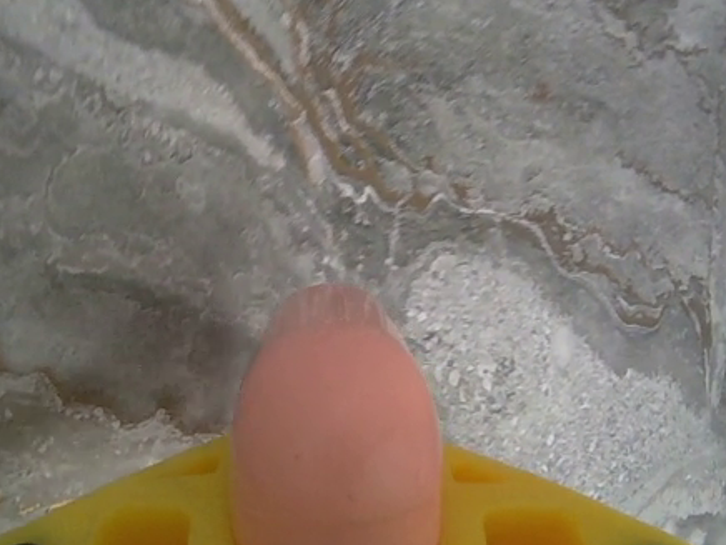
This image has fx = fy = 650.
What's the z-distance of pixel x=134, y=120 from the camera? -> Roughly 11.3 centimetres.
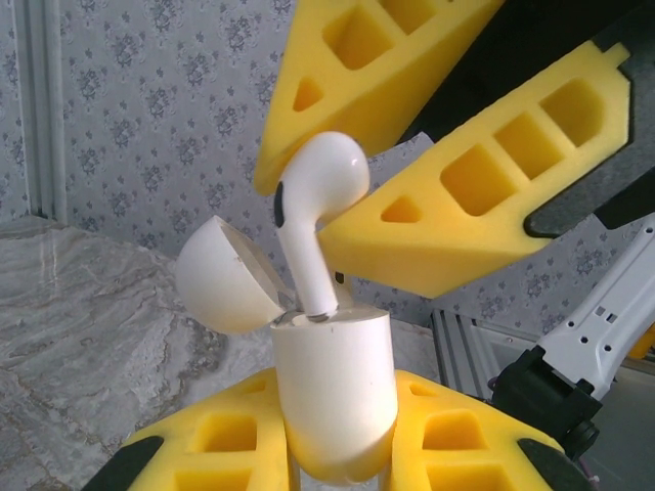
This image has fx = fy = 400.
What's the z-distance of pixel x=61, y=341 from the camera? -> Roughly 44.6 centimetres.
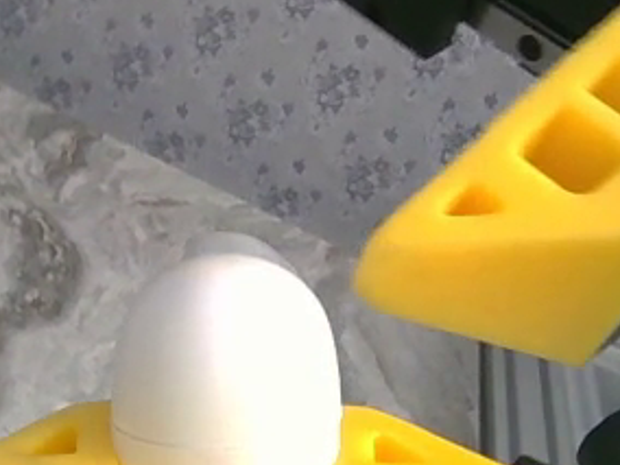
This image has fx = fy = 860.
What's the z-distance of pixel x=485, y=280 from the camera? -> Roughly 10.5 centimetres.
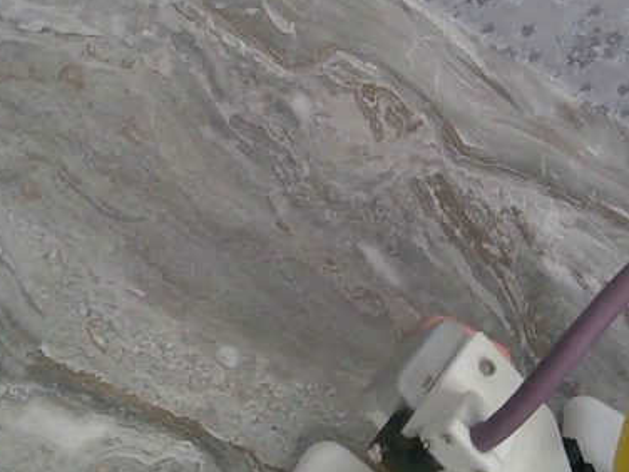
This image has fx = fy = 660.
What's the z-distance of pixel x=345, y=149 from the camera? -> Roughly 41.5 centimetres.
